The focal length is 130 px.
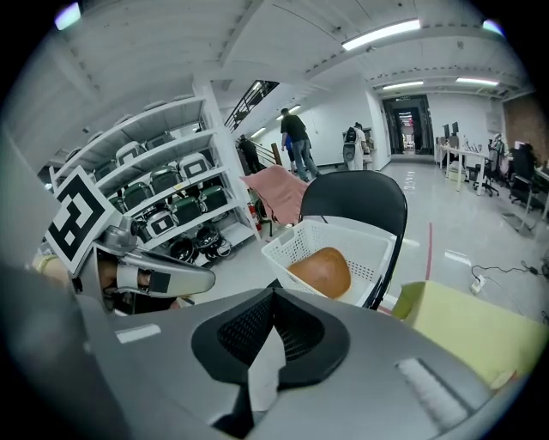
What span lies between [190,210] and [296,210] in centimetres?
111.5

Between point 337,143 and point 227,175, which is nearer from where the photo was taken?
point 227,175

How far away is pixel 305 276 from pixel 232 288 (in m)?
0.912

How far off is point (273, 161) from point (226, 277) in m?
4.556

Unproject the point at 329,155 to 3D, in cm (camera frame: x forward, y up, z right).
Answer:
(381.4, 230.1, 182.4)

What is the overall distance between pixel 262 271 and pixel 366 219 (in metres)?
1.044

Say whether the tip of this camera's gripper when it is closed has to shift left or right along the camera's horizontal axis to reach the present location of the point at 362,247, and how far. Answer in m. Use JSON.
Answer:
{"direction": "right", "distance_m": 0.301}

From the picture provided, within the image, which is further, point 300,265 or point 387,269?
point 300,265

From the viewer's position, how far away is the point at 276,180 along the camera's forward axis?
101.5 centimetres

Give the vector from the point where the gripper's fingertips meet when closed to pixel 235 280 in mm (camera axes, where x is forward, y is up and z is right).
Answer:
(1095, -502, -383)

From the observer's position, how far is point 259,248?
1562 mm

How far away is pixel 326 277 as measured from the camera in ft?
1.481

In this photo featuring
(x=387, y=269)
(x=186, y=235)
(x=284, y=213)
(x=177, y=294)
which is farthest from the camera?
(x=186, y=235)

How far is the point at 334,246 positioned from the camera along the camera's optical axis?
487mm

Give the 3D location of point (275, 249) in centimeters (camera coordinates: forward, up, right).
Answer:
(49.0, -9.6, 0.4)

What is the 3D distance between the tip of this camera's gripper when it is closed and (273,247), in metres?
0.378

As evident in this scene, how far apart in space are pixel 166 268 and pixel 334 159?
4.735 meters

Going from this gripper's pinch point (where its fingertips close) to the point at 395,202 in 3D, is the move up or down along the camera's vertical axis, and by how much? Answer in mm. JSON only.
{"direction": "up", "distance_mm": 122}

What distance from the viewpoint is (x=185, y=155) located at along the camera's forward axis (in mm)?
1420

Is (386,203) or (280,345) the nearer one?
(386,203)

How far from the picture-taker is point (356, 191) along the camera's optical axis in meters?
0.419

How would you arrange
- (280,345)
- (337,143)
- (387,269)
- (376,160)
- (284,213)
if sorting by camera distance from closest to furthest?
(387,269) → (280,345) → (284,213) → (376,160) → (337,143)

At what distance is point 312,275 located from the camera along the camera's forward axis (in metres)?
0.479

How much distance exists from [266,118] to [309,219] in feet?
18.809

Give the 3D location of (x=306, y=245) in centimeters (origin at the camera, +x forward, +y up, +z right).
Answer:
(58.2, -9.5, 14.6)

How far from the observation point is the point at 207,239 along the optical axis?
4.638 ft

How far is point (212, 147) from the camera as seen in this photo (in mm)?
1521
